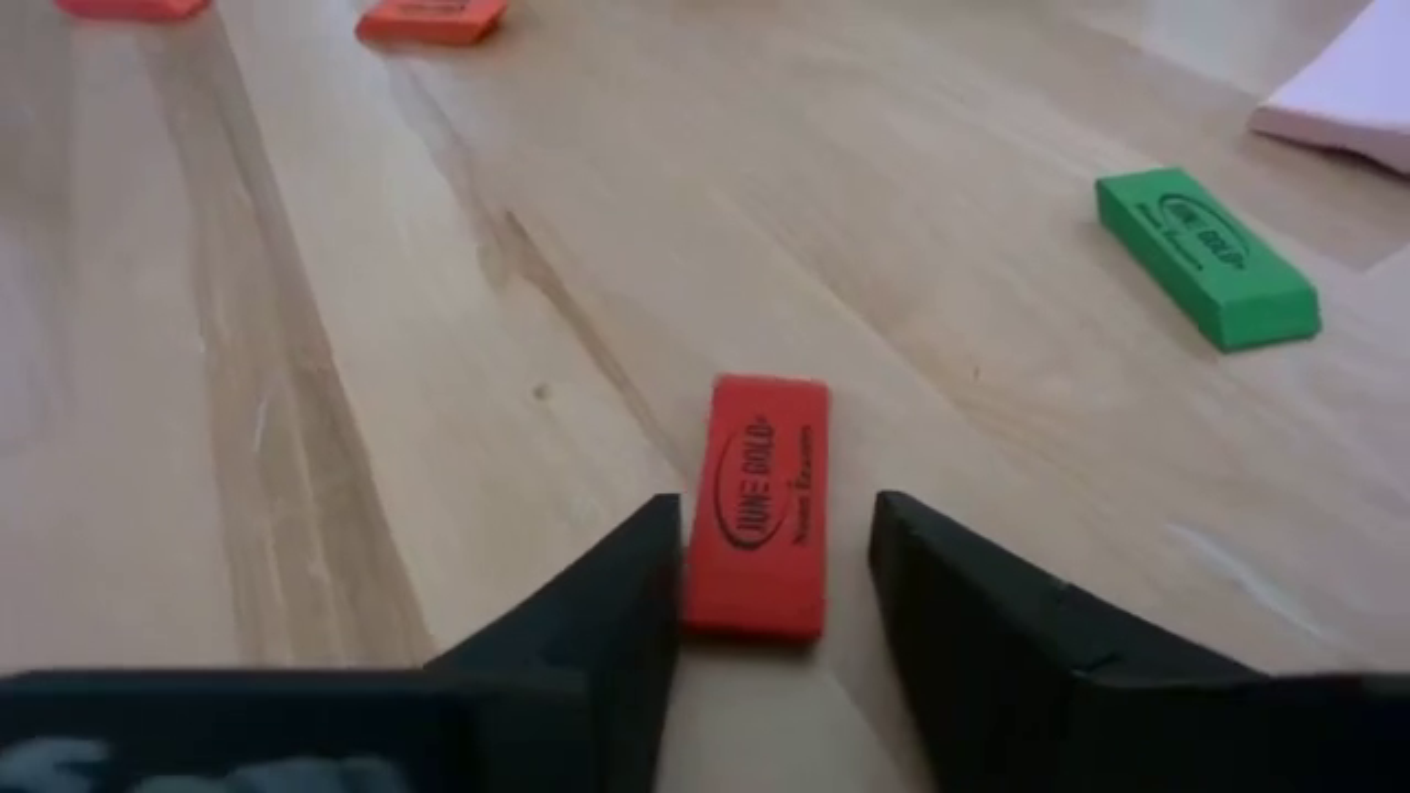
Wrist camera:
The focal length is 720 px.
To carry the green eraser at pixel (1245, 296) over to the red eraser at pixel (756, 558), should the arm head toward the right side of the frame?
no
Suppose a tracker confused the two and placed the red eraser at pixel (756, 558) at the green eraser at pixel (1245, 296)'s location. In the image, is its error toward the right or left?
right
